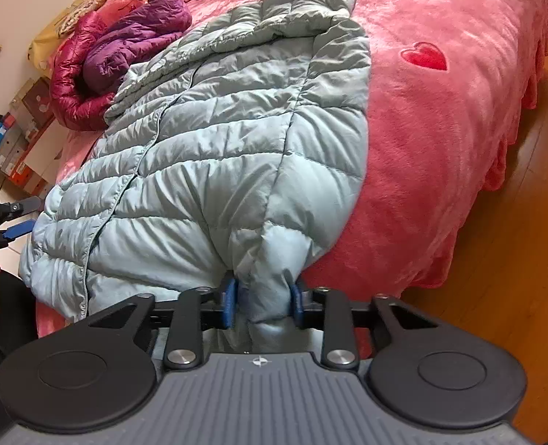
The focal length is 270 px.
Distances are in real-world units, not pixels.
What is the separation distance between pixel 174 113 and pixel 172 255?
0.513ft

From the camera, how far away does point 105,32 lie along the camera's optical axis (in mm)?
432

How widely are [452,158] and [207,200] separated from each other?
186 mm

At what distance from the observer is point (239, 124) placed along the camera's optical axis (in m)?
0.188

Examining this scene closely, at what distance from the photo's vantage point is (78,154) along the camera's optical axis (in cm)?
44.1

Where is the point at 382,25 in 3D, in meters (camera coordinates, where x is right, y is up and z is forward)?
(0.124, 0.215, 0.222)

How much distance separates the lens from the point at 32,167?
4.119 feet

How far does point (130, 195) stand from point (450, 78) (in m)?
0.297

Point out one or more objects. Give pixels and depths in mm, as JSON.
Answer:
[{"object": "pink blanket", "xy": [442, 144], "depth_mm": 170}, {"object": "jacket", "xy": [223, 144], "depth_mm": 185}]

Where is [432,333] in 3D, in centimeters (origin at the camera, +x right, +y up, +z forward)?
(4.4, -3.1, 6.1)

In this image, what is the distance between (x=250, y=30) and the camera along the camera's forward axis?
26.7 centimetres

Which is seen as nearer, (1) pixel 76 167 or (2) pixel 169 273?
(2) pixel 169 273

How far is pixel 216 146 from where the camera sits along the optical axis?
0.612 feet

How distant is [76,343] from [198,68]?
1.118 ft

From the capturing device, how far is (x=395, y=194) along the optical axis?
17.1 cm

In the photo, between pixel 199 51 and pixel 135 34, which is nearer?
pixel 199 51

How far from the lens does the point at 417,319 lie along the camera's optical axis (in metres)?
0.073

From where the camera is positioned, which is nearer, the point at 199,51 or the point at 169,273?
the point at 169,273
